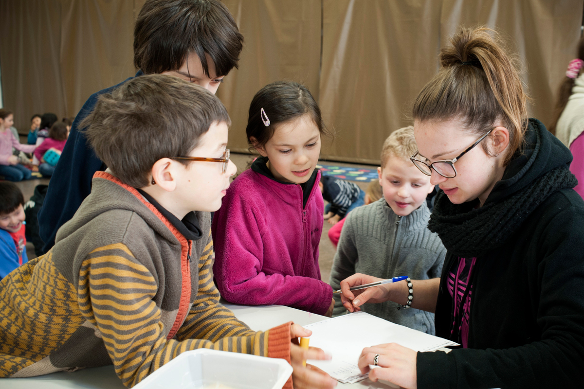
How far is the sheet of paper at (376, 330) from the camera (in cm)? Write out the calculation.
Opposite edges: (330, 376), (455, 342)
True size ≈ 30.7 cm
Apparent size = √((455 − 330)² + (376 − 342)²) = 130 px
Focal length ≈ 450 px
Depth = focal length × true size ÷ apparent size = 450 × 30.7 ÷ 130 = 106.3 cm
